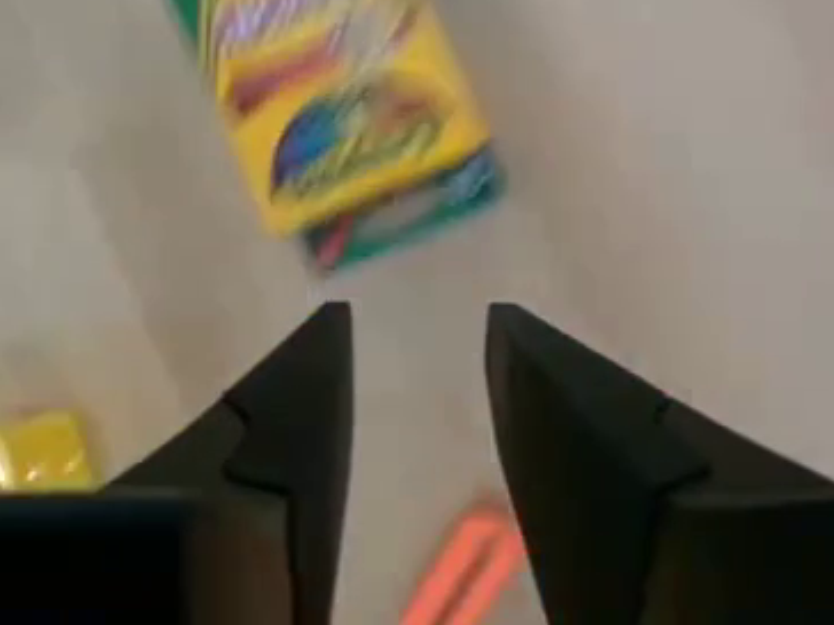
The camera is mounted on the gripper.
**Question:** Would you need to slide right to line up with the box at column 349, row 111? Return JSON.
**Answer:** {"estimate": false}

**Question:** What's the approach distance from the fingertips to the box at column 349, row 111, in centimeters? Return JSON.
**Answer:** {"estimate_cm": 11.8}

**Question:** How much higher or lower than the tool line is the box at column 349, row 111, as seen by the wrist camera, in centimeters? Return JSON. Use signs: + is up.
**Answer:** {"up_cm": 0.7}

